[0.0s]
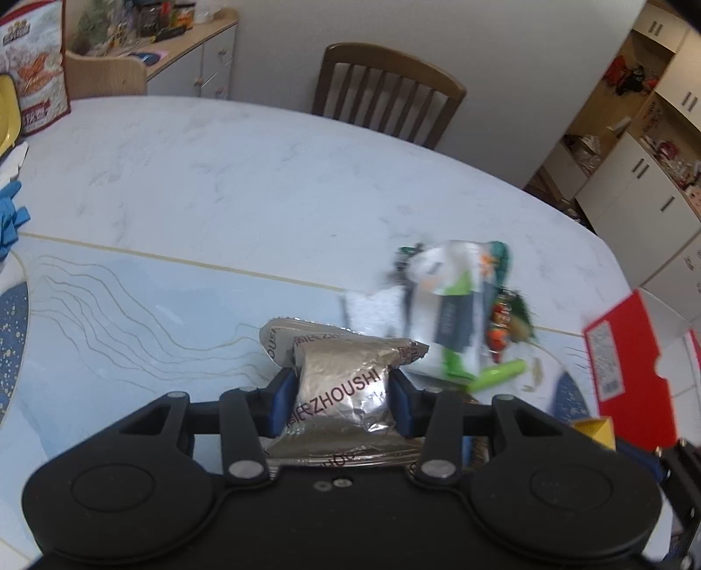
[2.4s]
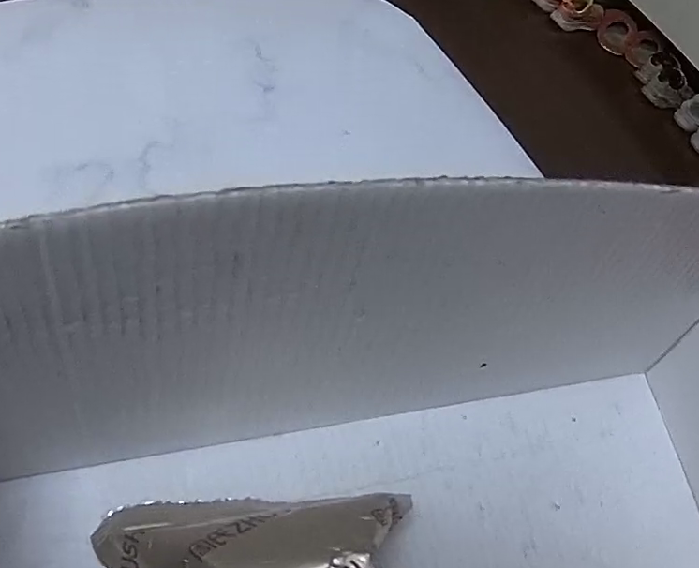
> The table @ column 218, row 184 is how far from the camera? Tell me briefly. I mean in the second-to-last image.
The table @ column 218, row 184 sits about 12.5 in away.
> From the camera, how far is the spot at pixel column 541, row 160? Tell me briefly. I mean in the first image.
Looks like 44.1 in.
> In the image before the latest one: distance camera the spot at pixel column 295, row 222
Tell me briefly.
12.4 in.
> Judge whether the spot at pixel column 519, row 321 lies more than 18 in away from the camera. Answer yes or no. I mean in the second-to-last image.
no
